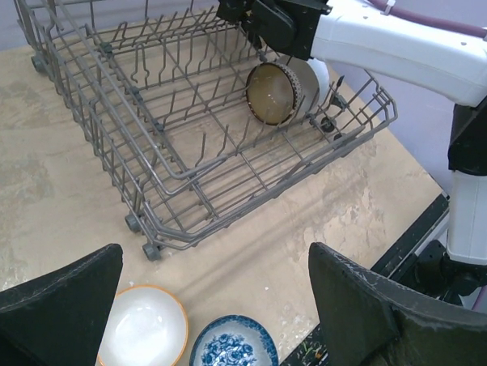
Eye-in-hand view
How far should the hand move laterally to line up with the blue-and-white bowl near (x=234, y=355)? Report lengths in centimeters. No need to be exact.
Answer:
right by 1
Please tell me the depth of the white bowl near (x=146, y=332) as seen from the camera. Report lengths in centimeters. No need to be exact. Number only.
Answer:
42
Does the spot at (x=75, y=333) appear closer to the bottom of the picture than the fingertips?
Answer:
yes
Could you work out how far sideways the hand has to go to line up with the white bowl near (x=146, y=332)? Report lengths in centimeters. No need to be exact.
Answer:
left by 11
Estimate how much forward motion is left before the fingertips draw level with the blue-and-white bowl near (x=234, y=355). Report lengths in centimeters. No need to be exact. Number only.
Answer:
5
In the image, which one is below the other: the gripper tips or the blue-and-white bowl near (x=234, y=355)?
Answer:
the blue-and-white bowl near (x=234, y=355)
